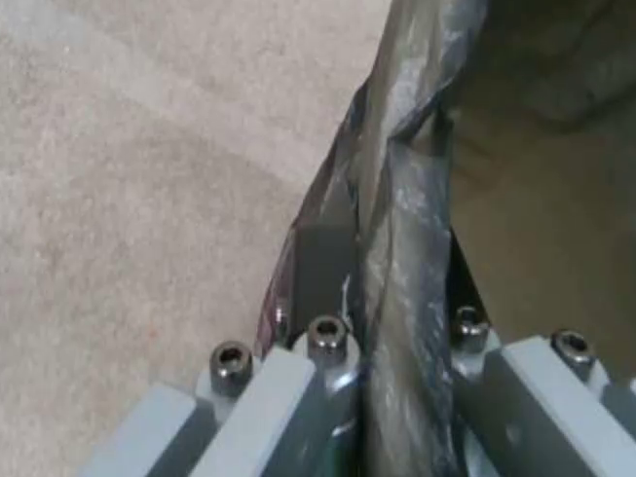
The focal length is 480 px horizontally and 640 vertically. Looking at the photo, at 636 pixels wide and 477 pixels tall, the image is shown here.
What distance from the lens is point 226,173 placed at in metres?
0.482

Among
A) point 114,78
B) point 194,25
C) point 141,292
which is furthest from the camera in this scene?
point 194,25

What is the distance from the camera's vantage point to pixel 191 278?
0.426 metres

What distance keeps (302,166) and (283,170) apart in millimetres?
23

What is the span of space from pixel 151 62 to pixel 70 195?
0.469 ft

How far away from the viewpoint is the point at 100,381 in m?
0.363

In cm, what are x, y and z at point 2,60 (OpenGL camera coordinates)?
(-28.5, 12.0, -41.6)

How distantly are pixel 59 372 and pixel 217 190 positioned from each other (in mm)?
187

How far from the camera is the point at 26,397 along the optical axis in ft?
1.107

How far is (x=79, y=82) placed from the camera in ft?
1.450

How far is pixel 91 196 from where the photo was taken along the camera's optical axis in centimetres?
41.0

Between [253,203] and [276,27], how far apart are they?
0.636 ft

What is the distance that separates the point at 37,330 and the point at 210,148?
0.204 metres

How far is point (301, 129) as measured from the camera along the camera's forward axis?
545 mm

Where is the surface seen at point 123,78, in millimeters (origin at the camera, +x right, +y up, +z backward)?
(-194, 119, -465)

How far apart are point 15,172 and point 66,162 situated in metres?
0.040

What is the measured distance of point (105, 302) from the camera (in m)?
0.385

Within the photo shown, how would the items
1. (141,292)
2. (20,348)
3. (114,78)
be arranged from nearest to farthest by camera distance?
(20,348)
(141,292)
(114,78)

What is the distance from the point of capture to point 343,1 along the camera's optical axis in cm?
65.2

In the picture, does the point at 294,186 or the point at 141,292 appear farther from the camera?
the point at 294,186

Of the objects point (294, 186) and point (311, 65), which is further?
point (311, 65)

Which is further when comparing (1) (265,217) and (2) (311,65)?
(2) (311,65)

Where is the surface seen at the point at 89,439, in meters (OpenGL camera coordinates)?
(-0.166, -0.109, -0.345)
